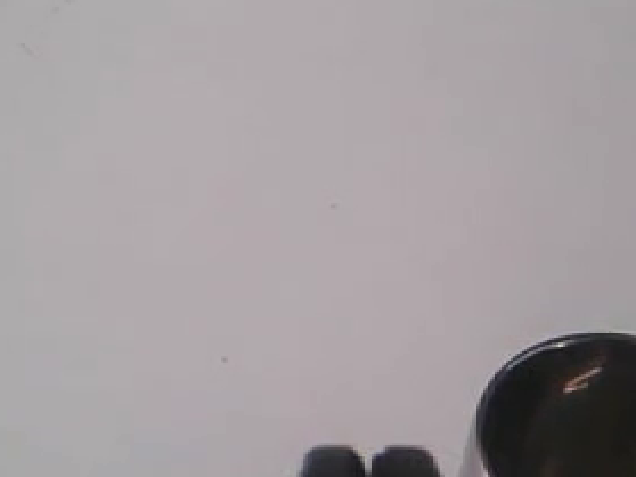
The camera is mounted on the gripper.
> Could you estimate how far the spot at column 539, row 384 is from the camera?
272 mm
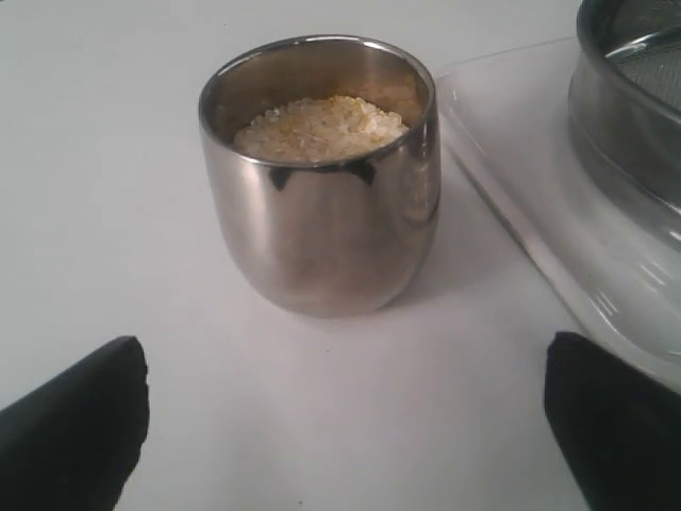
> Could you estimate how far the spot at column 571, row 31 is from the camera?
319 mm
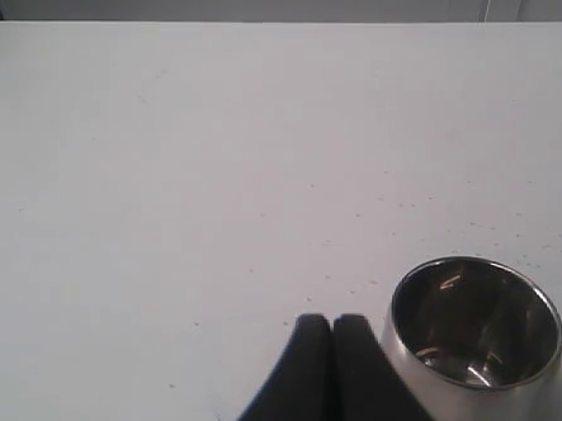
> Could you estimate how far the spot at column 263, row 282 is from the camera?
357 mm
